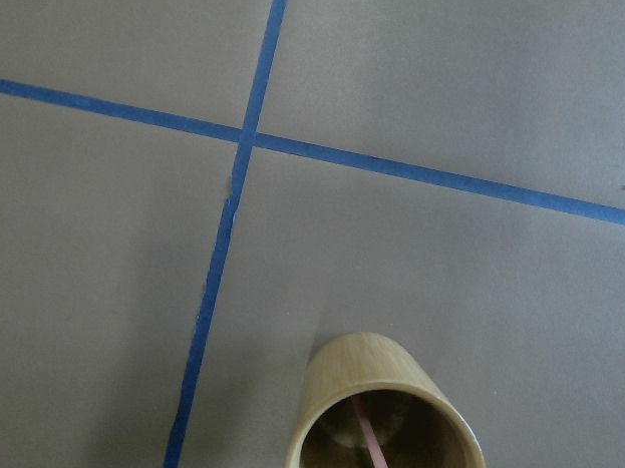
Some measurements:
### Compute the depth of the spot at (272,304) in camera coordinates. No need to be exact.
~13 inches

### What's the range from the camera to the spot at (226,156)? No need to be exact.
~13 inches

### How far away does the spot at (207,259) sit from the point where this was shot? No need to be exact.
~13 inches

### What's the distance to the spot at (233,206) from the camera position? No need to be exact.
~13 inches

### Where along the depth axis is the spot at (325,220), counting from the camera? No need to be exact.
~13 inches

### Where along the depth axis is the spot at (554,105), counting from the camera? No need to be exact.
~13 inches

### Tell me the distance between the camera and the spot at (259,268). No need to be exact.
~13 inches

